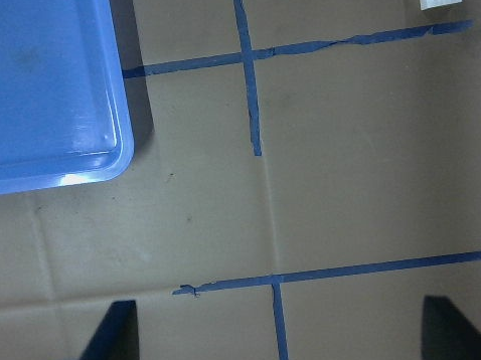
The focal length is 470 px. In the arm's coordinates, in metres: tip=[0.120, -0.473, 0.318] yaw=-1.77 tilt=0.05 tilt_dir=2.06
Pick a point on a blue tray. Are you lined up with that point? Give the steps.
Blue tray: pixel (22, 100)
Going straight down, the gripper lands at: (267, 157)
Error right in the picture ≈ -0.248 m
Error up in the picture ≈ 0.063 m
Picture right, in the arm's axes = (cos(yaw), sin(yaw)) = (cos(-1.77), sin(-1.77)) = (-0.198, -0.980)
Picture up, in the arm's axes = (-sin(yaw), cos(yaw)) = (0.980, -0.198)
Move = error right · picture right + error up · picture up = -0.248 · (-0.198, -0.980) + 0.063 · (0.980, -0.198) = (0.111, 0.231) m
Target = tip + move = (0.120, -0.473) + (0.111, 0.231) = (0.231, -0.242) m
Length of the move = √(0.111² + 0.231²) = 0.256 m
Lined up (within 0.02 m)? 0.256 ≥ 0.02, so no
